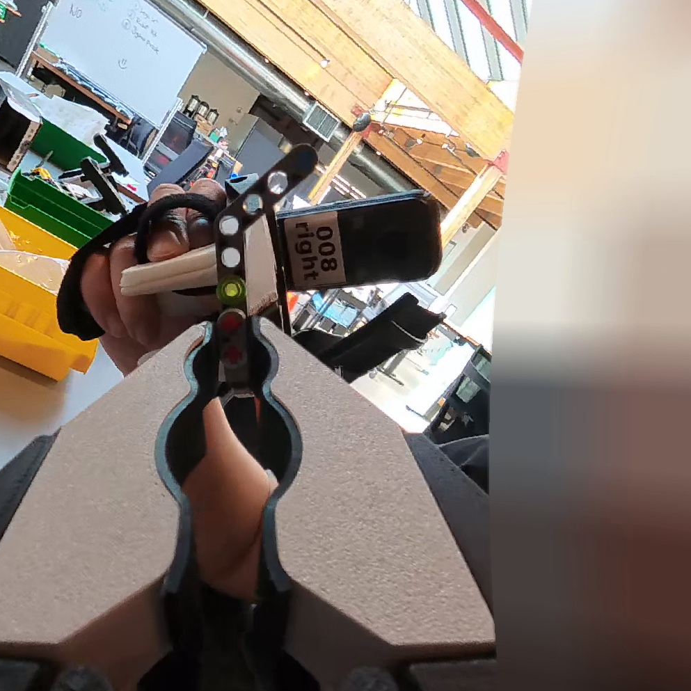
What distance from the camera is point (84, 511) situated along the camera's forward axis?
0.242 ft

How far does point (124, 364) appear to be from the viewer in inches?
10.67

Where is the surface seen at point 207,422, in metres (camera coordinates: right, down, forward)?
(-0.099, 0.055, 0.375)

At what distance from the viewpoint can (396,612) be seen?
0.07 m

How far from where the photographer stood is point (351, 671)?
0.215 feet

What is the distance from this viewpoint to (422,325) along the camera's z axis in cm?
136.2

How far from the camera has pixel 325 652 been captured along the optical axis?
0.07 meters

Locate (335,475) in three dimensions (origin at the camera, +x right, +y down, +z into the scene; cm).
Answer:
(-0.3, 2.1, 8.7)

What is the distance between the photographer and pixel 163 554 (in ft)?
0.23

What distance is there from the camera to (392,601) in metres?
0.07

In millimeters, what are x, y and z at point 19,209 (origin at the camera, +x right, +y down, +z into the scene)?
(-502, -205, 788)

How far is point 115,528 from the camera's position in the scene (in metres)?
0.07
